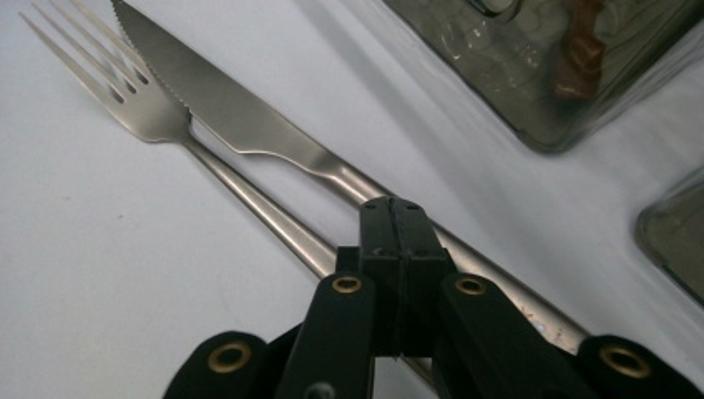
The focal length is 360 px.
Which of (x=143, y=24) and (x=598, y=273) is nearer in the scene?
(x=598, y=273)

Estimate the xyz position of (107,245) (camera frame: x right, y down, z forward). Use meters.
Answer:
(-0.081, 0.015, 0.119)

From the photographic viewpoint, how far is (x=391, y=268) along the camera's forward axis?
0.073 m

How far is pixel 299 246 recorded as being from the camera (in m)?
0.113

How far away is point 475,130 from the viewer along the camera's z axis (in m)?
0.125

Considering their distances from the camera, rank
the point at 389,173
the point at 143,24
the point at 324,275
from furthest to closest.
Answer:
the point at 143,24 > the point at 389,173 > the point at 324,275

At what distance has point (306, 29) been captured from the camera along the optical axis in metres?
0.149

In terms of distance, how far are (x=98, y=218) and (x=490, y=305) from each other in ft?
0.416

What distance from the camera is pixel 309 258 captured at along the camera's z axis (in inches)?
4.33

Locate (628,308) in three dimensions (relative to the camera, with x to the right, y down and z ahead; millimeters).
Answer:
(77, 30, 100)

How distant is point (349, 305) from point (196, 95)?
0.350 ft

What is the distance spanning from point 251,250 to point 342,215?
0.102 ft

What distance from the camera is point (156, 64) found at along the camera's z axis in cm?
13.9

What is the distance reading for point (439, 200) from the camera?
116 millimetres

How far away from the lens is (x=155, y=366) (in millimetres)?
103

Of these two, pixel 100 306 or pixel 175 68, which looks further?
pixel 175 68

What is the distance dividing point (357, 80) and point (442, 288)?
9.4cm

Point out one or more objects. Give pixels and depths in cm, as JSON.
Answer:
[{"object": "knife", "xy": [241, 125], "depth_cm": 12.6}]
